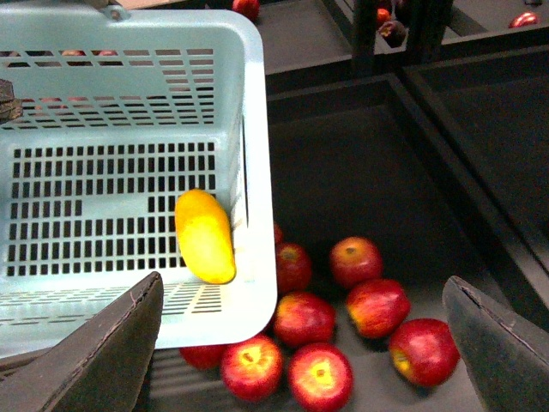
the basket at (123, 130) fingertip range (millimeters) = 430
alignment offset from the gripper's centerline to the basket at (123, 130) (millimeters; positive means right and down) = (-211, 66)
